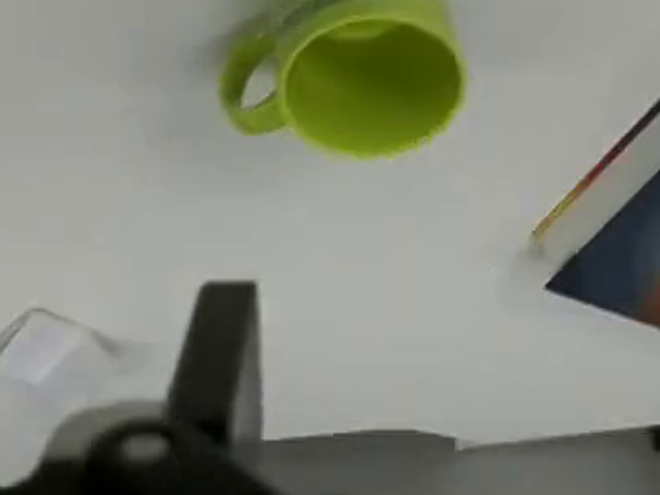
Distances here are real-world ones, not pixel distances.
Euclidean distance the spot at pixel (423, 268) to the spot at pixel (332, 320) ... 8 cm.
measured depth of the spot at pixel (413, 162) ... 73 cm.
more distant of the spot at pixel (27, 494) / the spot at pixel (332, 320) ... The spot at pixel (332, 320).
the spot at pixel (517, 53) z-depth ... 68 cm.
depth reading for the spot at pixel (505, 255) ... 80 cm.
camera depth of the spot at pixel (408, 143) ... 59 cm.
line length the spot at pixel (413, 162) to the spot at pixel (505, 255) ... 11 cm.
